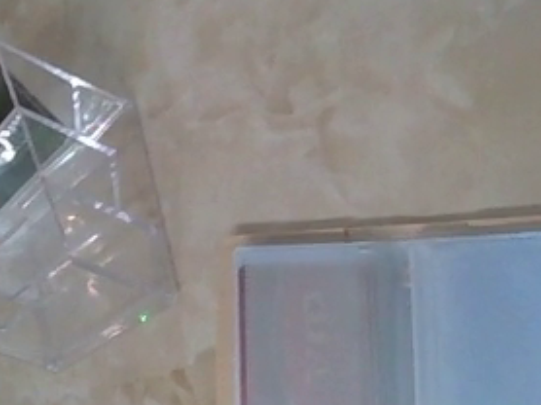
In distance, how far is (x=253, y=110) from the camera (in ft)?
0.941

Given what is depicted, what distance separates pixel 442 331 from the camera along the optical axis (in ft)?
0.706

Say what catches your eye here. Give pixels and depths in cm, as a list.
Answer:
- card holder [514, 374]: 19.9 cm
- reddish card [308, 394]: 24.8 cm

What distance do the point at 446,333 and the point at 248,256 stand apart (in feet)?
0.267

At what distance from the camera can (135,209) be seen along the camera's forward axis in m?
0.333

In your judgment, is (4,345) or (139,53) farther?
(4,345)

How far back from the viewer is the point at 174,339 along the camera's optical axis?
31.1cm

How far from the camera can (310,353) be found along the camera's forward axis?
248mm

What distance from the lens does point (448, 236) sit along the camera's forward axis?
22.0 cm

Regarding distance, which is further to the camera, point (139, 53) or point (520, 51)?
point (139, 53)

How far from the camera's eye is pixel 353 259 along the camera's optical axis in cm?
24.0

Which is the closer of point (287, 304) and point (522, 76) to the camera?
point (522, 76)

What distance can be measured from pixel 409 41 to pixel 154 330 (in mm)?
161

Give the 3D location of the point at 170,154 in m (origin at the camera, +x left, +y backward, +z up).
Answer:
(0.043, -0.321, 0.020)

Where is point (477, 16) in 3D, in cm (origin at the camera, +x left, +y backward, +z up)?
(-5.9, -22.3, 5.4)

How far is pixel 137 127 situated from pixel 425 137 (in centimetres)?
15.0

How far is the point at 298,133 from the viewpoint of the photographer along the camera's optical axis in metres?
0.270

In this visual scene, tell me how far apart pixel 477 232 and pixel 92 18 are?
23.7 centimetres
